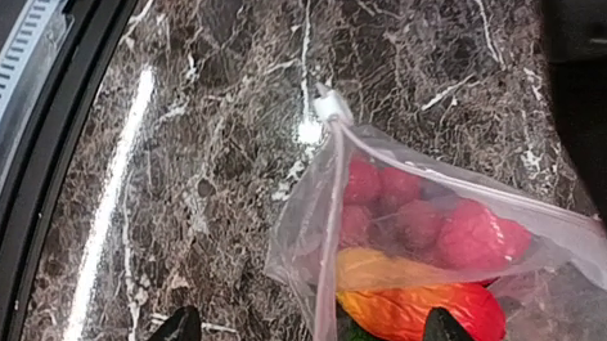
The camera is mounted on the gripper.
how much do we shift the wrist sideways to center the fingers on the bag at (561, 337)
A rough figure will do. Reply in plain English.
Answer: The lateral shift required before the jaws line up with the bag at (561, 337) is 0.26 meters to the right.
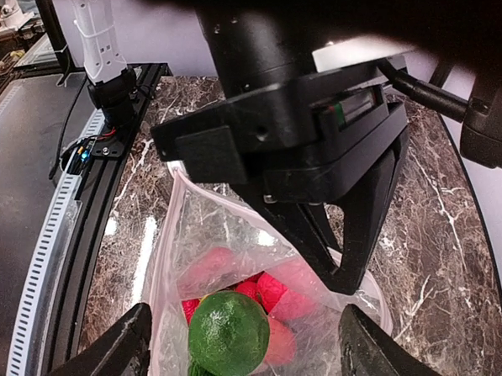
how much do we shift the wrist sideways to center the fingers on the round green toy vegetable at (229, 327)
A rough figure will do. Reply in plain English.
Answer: The lateral shift required before the jaws line up with the round green toy vegetable at (229, 327) is 0.01 meters to the left.
